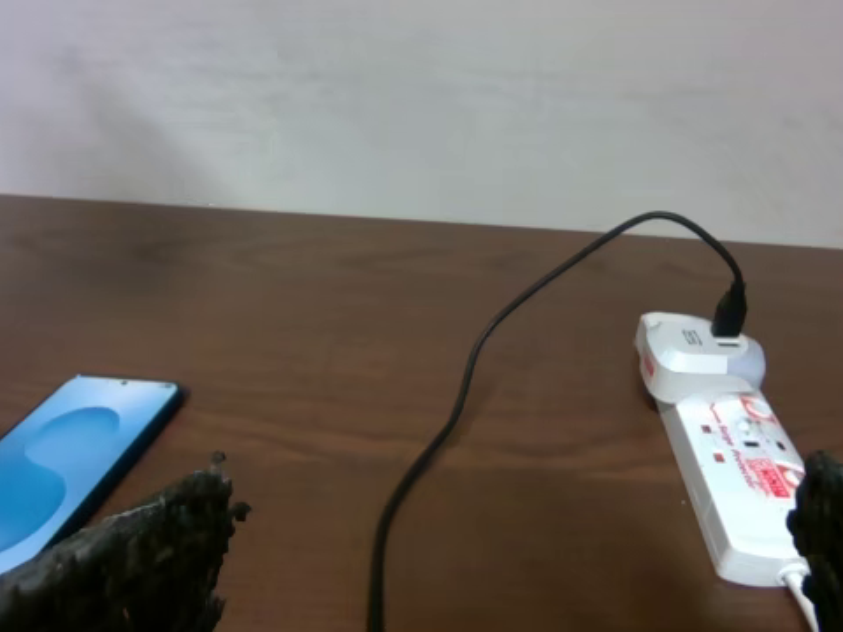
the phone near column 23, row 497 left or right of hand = left
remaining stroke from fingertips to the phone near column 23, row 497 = 13.8 cm
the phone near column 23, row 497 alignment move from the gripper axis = left by 23.0 cm, down by 12.4 cm
